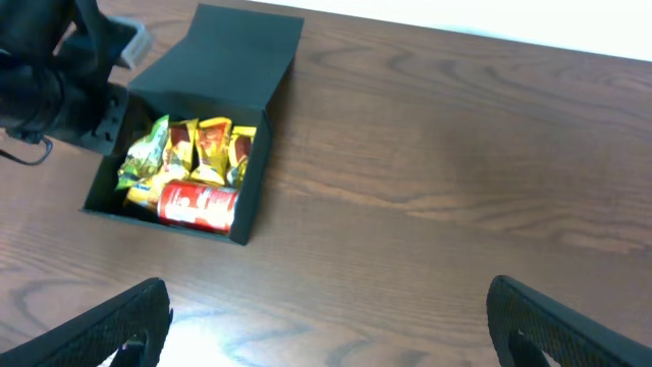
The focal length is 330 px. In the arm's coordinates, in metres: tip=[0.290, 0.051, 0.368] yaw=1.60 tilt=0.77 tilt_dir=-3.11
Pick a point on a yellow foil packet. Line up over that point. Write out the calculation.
Yellow foil packet: at (214, 130)
Spot straight below the gripper: (324, 301)
Gap right in the image ≈ -0.165 m
Gap up in the image ≈ 0.235 m
Image right, in the arm's axes = (cos(yaw), sin(yaw)) = (cos(1.60), sin(1.60)) = (-0.029, 1.000)
Image up, in the arm's axes = (-sin(yaw), cos(yaw)) = (-1.000, -0.029)
Move = gap right × image right + gap up × image up = -0.165 × (-0.029, 1.000) + 0.235 × (-1.000, -0.029) = (-0.230, -0.172) m
Target = tip + move = (0.290, 0.051) + (-0.230, -0.172) = (0.060, -0.121) m
Distance to move = √((-0.230)² + (-0.172)²) = 0.287 m
Lined up already (within 0.02 m)? 0.287 ≥ 0.02, so no
